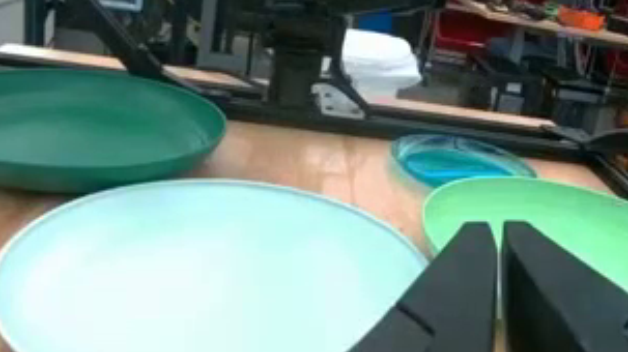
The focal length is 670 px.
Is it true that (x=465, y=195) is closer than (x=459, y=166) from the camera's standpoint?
Yes

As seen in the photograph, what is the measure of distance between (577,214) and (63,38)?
253.6cm

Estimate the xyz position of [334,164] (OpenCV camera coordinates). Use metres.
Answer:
(0.023, -0.012, 0.677)

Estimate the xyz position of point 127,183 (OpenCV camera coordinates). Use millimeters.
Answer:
(-135, 4, 527)

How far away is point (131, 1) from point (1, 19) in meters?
1.414

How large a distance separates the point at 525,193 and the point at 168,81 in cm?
38.9

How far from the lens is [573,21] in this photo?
332.8cm

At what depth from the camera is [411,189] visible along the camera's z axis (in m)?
0.641

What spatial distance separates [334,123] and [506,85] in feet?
8.810

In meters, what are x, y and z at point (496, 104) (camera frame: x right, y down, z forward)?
(0.928, -0.362, 3.288)

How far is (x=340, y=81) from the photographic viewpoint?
2.521ft

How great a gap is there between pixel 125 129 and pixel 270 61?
0.566 ft

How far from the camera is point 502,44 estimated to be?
352.9 cm

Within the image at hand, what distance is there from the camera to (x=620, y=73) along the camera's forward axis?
3.505 metres

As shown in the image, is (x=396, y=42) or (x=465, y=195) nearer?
(x=465, y=195)

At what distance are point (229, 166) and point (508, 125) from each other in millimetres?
393

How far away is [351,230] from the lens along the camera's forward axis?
50.8 cm

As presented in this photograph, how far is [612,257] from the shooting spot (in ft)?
1.746

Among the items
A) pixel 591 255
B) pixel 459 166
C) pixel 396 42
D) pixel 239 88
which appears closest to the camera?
pixel 591 255

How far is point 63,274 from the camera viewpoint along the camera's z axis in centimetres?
42.3

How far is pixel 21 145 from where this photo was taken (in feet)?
2.007

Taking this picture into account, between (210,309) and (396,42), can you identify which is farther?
(396,42)

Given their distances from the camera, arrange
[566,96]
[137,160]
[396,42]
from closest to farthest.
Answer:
[137,160] < [396,42] < [566,96]
